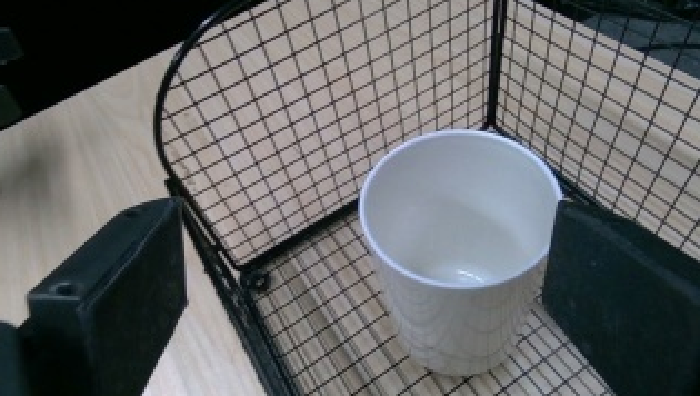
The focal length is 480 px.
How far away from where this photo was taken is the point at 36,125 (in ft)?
1.458

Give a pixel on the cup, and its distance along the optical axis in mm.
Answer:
(458, 245), 265 mm

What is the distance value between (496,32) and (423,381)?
198mm

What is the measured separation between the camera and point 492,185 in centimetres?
21.8

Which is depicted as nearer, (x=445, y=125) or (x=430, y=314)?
(x=430, y=314)

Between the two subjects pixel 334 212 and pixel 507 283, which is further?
pixel 334 212

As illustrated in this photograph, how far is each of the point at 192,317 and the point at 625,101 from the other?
0.328 m

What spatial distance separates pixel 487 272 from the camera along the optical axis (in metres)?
0.270

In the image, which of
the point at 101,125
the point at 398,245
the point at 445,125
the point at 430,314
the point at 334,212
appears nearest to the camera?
the point at 430,314

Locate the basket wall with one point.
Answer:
(214, 223)

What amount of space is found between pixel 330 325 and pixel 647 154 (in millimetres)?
227

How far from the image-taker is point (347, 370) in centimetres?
26.0

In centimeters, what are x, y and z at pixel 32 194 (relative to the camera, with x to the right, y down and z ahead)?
(-26.6, -0.3, 38.5)

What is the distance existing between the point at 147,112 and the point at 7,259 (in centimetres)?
16.7

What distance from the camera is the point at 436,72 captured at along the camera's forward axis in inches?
15.74

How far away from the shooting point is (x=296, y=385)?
0.257m

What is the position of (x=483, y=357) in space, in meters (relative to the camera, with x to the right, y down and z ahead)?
(0.057, 0.068, 0.213)

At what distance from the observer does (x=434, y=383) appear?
0.819 ft

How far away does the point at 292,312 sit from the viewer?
11.22 inches
